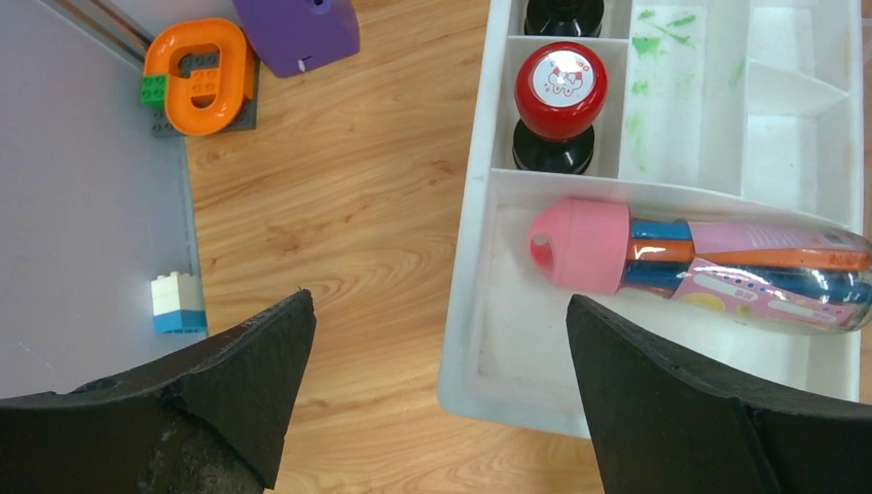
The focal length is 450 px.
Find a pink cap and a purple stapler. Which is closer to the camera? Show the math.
Pink cap: pixel (579, 232), depth ≈ 18.9 cm
Purple stapler: pixel (300, 31), depth ≈ 45.3 cm
Depths: 18.9 < 45.3
Closer: pink cap
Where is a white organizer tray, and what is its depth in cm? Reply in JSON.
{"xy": [728, 126], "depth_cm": 19.9}
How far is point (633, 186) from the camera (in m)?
0.180
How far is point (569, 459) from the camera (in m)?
0.399
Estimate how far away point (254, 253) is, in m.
0.481
